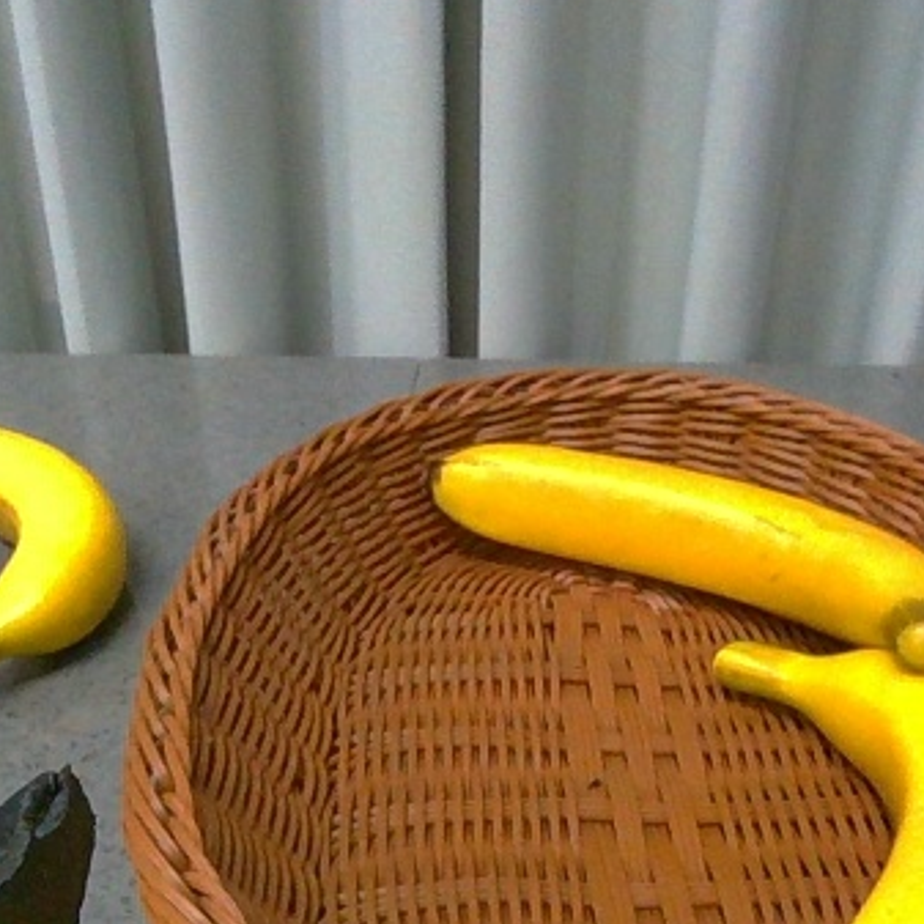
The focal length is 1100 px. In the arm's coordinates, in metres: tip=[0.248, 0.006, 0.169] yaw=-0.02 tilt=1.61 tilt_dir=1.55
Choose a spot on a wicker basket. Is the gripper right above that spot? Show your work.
Wicker basket: at (497, 881)
Spot straight below the gripper: below the picture
Offset right in the picture ≈ 0.009 m
Offset up in the picture ≈ 0.127 m
Picture right, in the arm's axes = (cos(yaw), sin(yaw)) = (cos(-0.02), sin(-0.02)) = (1.000, -0.020)
Picture up, in the arm's axes = (-sin(yaw), cos(yaw)) = (0.020, 1.000)
Move = offset right * picture right + offset up * picture up = 0.009 * (1.000, -0.020) + 0.127 * (0.020, 1.000) = (0.012, 0.127) m
Target = tip + move = (0.248, 0.006) + (0.012, 0.127) = (0.260, 0.133) m
Distance to move = sqrt(0.012^2 + 0.127^2) = 0.128 m
Lined up (within 0.02 m)? 0.128 >= 0.02, so no
